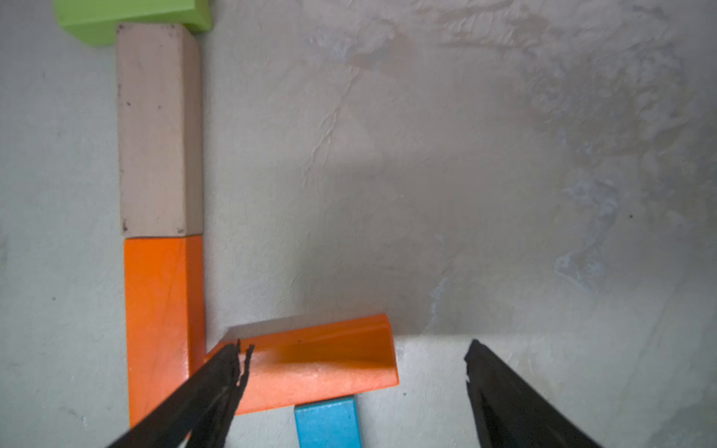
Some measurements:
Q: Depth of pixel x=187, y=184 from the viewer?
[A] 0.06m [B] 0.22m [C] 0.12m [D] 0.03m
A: [C]
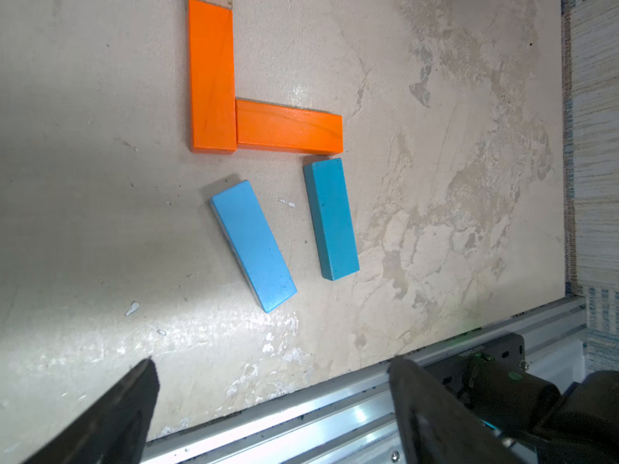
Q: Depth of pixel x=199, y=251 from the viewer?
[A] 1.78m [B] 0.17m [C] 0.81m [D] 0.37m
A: [B]
